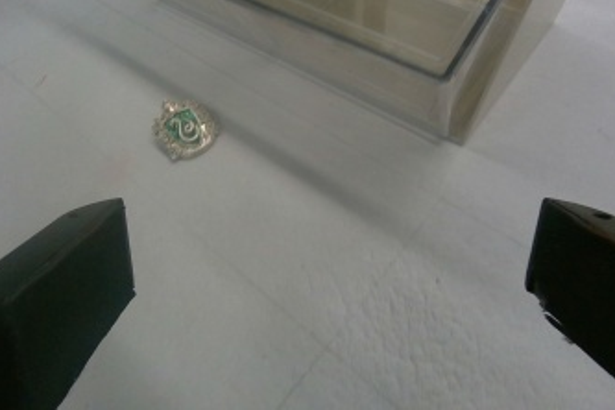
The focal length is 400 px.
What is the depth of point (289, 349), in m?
0.169
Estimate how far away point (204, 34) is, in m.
0.289
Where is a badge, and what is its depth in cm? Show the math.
Pixel: (187, 128)
Edge pixels: (154, 130), (217, 130)
Size in pixels = 217 - 154 = 63 px
Actual size ≈ 3.6 cm
Depth = focal length · actual size / size in pixels = 400 · 3.6 / 63 = 22.9 cm
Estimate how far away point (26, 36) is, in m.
0.311
